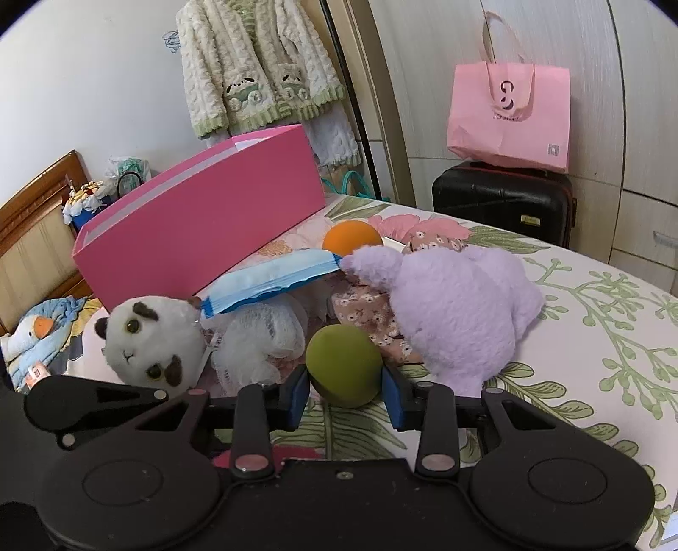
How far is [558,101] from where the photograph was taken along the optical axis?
1.521 feet

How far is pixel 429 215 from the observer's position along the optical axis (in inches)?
12.14

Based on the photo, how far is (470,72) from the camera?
596mm

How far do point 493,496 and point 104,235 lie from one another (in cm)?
31.0

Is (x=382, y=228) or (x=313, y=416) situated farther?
(x=382, y=228)

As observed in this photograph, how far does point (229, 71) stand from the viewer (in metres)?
0.788

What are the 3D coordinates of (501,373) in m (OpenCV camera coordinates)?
(0.087, 0.040, 0.156)

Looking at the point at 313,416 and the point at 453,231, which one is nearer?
the point at 313,416

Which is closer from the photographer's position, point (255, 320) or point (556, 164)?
point (255, 320)

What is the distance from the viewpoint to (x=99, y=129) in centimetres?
99.2

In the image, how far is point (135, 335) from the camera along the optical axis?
0.159 metres

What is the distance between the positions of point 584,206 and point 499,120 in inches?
13.76

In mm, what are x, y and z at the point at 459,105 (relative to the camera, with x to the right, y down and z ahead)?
(290, -492, 649)

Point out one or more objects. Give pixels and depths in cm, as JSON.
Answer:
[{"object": "lilac plush toy", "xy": [457, 314], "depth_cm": 14.1}, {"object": "floral bed", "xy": [593, 339], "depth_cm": 15.1}, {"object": "olive-green egg-shaped sponge", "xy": [343, 365], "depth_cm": 13.5}]

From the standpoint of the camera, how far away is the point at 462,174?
2.347 ft

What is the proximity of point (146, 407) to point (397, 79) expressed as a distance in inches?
40.66

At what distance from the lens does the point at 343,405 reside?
0.494 ft

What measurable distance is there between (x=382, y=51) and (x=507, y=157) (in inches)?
28.84
